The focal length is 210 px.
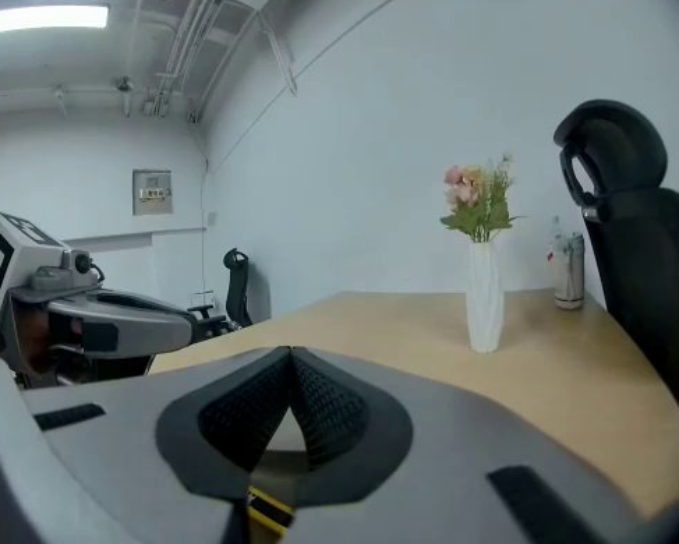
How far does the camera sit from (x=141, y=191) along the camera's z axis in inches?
62.85

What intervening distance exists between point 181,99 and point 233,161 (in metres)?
1.288

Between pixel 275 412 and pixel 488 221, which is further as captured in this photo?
pixel 488 221

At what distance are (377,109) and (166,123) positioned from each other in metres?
2.739

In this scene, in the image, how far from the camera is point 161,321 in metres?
0.105

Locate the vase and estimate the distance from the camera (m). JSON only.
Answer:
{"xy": [481, 296], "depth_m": 0.367}

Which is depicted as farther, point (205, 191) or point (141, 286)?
point (205, 191)

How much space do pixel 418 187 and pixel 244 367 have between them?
90.2 centimetres

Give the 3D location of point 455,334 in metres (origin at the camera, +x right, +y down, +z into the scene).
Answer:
(0.281, 0.152, 0.495)

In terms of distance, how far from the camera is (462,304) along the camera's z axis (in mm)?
671

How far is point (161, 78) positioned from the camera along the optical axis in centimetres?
119.0

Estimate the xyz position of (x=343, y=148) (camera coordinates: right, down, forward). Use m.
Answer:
(0.040, -0.624, 0.973)

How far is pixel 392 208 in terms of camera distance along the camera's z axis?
0.905 meters

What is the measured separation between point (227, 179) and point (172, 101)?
1.380m

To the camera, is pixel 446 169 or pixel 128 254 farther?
pixel 128 254

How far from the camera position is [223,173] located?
186.7cm

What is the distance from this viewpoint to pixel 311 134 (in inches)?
42.17

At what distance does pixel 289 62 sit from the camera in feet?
3.371
